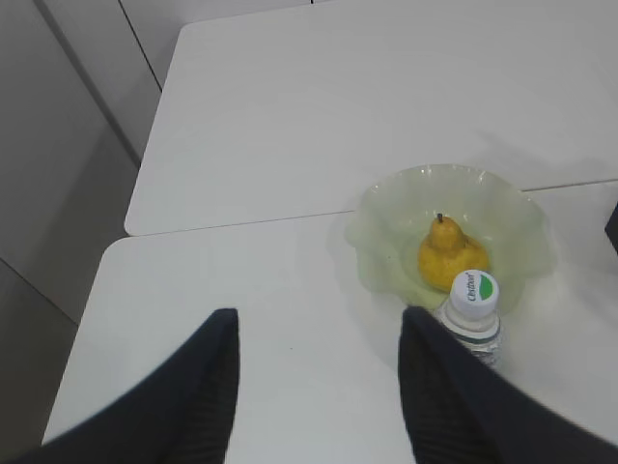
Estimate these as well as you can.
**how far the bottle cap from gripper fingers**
24.8 cm

